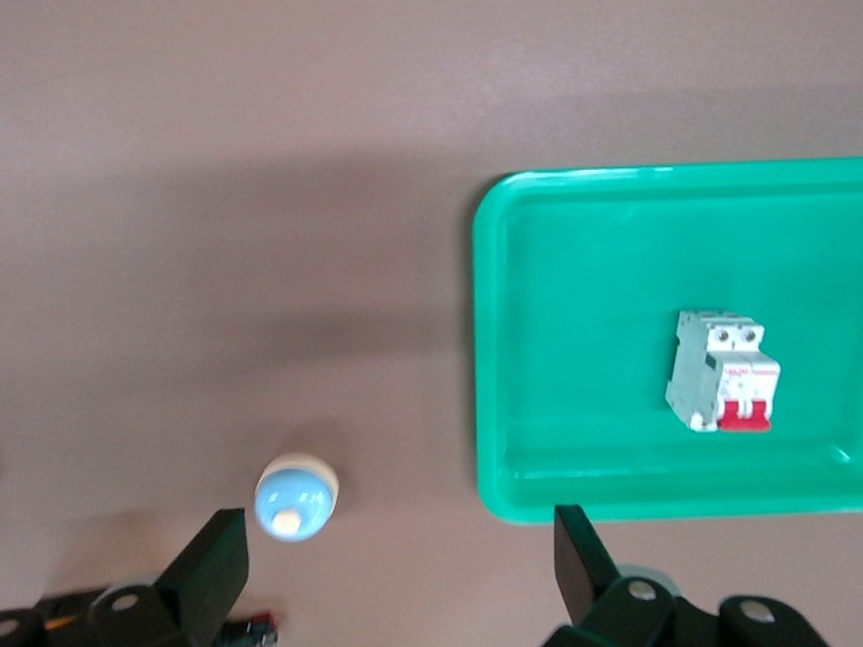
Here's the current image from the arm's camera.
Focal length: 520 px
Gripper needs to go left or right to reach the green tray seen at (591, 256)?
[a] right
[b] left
[a]
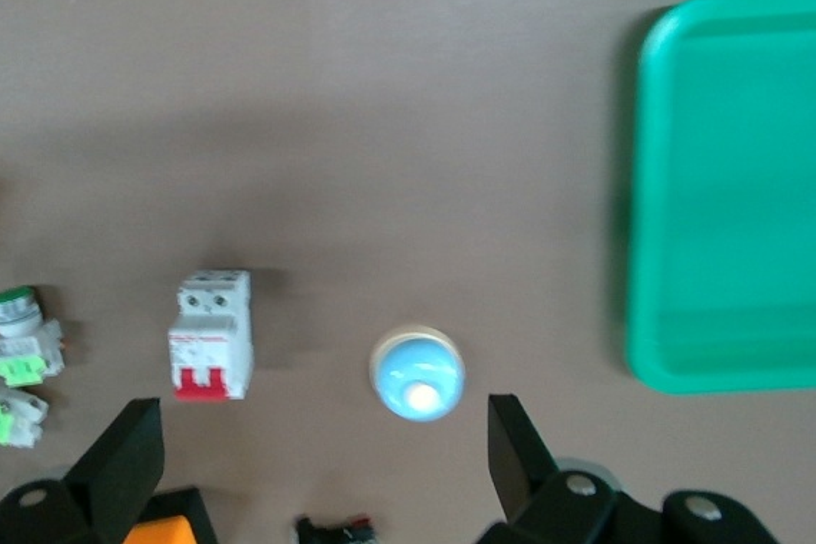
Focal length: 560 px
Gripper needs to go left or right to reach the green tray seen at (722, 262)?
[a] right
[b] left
[a]
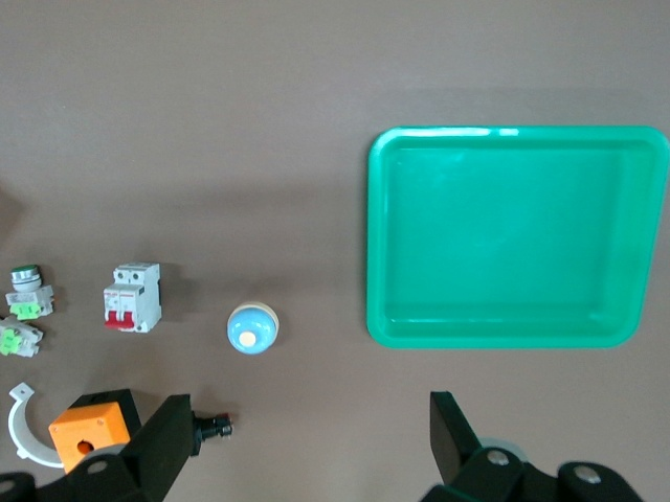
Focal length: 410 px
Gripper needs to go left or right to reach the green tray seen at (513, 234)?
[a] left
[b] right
[b]
